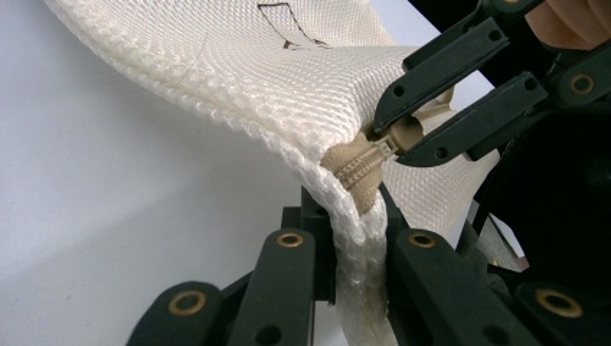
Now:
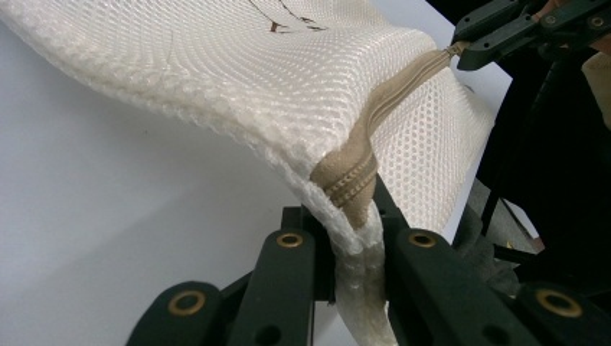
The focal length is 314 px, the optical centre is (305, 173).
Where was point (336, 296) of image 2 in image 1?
on the gripper
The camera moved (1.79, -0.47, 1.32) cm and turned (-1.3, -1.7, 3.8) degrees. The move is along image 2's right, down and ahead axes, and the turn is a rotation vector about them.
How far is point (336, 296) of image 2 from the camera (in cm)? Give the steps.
In image 1: it moves with the camera, so can't triangulate
Estimated depth ~ 8.2 cm
